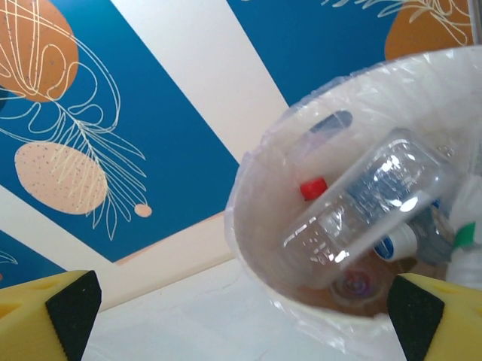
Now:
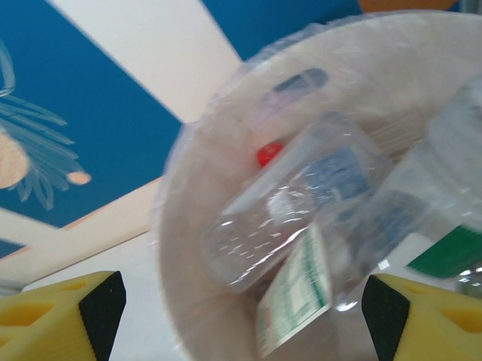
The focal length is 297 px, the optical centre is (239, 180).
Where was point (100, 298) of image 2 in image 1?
on the gripper
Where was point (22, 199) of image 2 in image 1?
[93, 226]
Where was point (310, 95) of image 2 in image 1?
[340, 134]
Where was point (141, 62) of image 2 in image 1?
[210, 114]
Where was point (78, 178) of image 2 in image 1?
[141, 211]
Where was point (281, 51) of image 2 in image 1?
[316, 98]
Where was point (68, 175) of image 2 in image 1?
[134, 207]
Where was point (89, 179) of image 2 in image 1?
[150, 212]
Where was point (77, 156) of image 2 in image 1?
[145, 190]
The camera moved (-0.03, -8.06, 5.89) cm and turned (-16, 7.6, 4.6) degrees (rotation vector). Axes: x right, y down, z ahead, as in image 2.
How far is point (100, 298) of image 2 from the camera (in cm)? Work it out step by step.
In image 1: it moves with the camera, so can't triangulate
Depth by eye ≈ 8.0 cm
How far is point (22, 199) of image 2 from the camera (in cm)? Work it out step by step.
In image 1: (93, 226)
Lens distortion: small
Corrected for the turn = (93, 226) rotated by (16, -7.6, -4.6) degrees = (43, 157)
Disparity in y = 157 − 199 = -42 px
Pixels from centre = 157 − 180 = -23 px
Depth = (focal length × move down − pixels from centre × move ahead) / disparity = (297 × (-8.06) − (-23) × 5.89) / (-42) = (-2393.82 − (-135.47)) / (-42) = -2258.35 / (-42) = 53.8 cm
